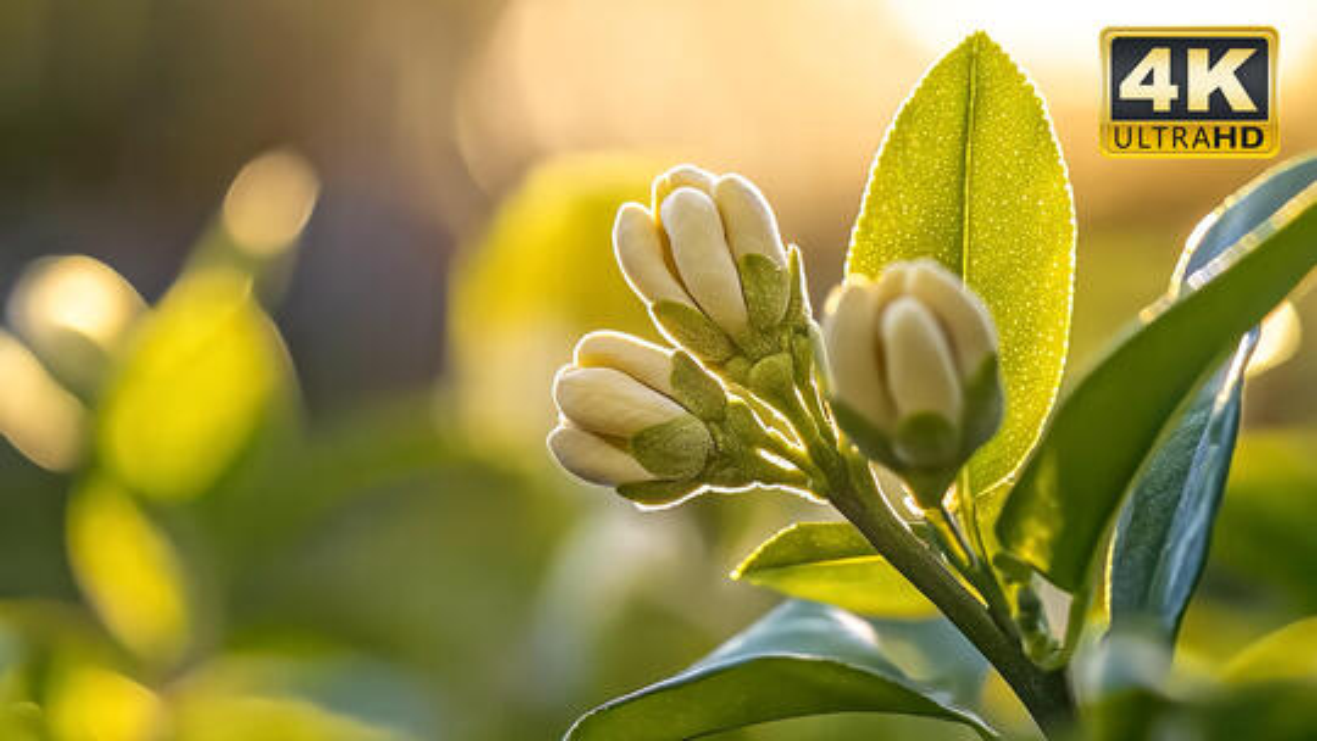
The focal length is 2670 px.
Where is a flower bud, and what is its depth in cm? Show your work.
Pixel: (913, 371)
Edge pixels: (888, 266), (940, 498)
Apparent span = sqrt((940 - 888)^2 + (498 - 266)^2) = 238 px
True span ≈ 2.1 cm
Distance = focal length * true span / apparent span = 2670 * 2.1 / 238 = 23.6 cm
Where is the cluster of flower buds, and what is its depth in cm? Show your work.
Pixel: (769, 361)
Edge pixels: (579, 347), (998, 381)
Apparent span = sqrt((998 - 579)^2 + (381 - 347)^2) = 420 px
True span ≈ 4.1 cm
Distance = focal length * true span / apparent span = 2670 * 4.1 / 420 = 26.1 cm
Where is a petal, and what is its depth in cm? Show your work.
Pixel: (857, 354)
Edge pixels: (845, 283), (876, 427)
Apparent span = sqrt((876 - 845)^2 + (427 - 283)^2) = 147 px
True span ≈ 1.3 cm
Distance = focal length * true span / apparent span = 2670 * 1.3 / 147 = 23.6 cm
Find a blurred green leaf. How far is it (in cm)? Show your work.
Pixel: (984, 225)
Edge pixels: (949, 54), (1023, 459)
Apparent span = sqrt((1023 - 949)^2 + (459 - 54)^2) = 412 px
True span ≈ 4.0 cm
Distance = focal length * true span / apparent span = 2670 * 4.0 / 412 = 25.9 cm
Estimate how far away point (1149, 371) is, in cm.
23.0
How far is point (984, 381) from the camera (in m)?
0.234
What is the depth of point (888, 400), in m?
0.235
